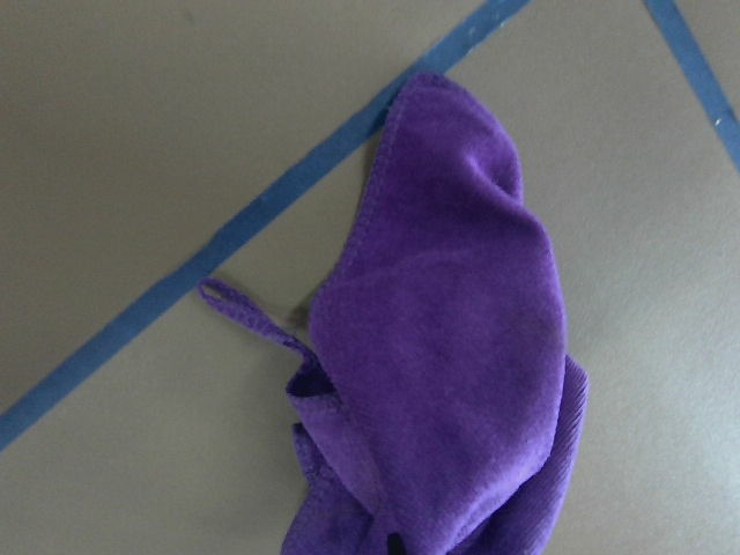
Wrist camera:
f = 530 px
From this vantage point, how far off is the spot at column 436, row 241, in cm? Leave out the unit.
19.9

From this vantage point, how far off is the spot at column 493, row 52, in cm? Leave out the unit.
19.4

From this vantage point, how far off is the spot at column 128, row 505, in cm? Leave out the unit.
21.6

